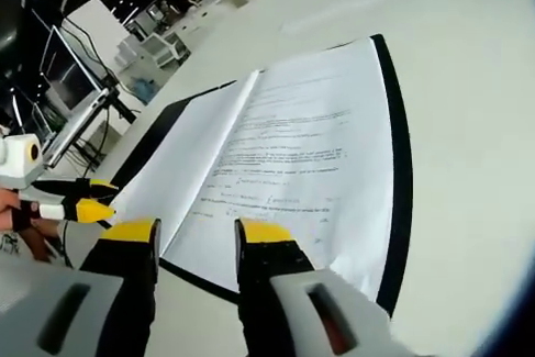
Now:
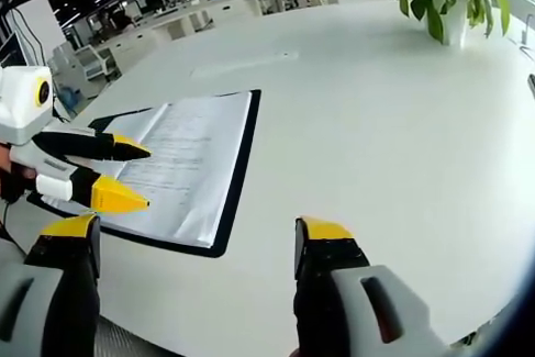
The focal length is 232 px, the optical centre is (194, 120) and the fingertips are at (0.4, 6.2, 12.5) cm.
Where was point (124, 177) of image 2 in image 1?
[212, 191]
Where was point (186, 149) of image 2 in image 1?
[307, 137]
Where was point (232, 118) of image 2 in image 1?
[361, 76]
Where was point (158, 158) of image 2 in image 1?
[265, 156]
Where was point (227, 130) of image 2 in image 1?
[363, 95]
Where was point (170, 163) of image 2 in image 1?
[287, 162]
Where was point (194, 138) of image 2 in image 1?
[316, 116]
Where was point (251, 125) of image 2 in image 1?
[392, 84]
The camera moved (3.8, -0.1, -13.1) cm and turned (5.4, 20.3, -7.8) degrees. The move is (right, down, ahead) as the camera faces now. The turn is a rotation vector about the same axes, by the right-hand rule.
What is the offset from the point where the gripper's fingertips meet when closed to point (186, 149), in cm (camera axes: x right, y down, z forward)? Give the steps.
Same point in image 1: (307, 137)
Lens distortion: too large to triangulate
Estimated depth ≈ 34.4 cm
Right of the camera = (x - centre x) · depth / focal length = (186 - 194) · 34.4 / 232 = -1.2 cm
Down from the camera = (y - centre y) · depth / focal length = (149 - 120) · 34.4 / 232 = 4.3 cm
Offset = (right, down, depth) - fingertips = (-1.2, 4.3, 34.4) - (0.4, 6.2, 12.5) = (-1.6, -1.9, 21.9) cm
Is that point where the fingertips would close? no
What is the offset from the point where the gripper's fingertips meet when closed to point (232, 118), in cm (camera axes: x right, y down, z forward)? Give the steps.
Same point in image 1: (361, 76)
Lens distortion: too large to triangulate
Estimated depth ≈ 37.4 cm
Right of the camera ≈ 6.2 cm
Down from the camera ≈ -0.5 cm
Offset = (right, down, depth) - fingertips = (6.2, -0.5, 37.4) - (0.4, 6.2, 12.5) = (5.8, -6.7, 24.9) cm
Is that point where the fingertips would close? no
